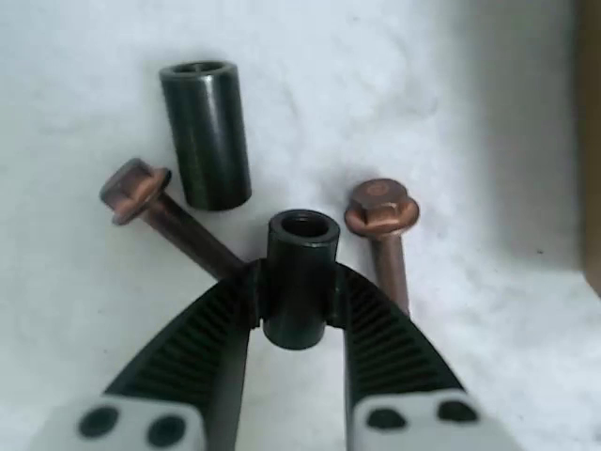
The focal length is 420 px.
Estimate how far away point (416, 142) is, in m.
0.122
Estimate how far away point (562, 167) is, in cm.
12.8
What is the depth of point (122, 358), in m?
0.163
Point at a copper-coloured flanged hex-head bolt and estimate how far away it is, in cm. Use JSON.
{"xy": [382, 211], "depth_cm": 11.8}
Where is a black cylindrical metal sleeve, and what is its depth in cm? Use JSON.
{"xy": [201, 89], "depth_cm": 10.1}
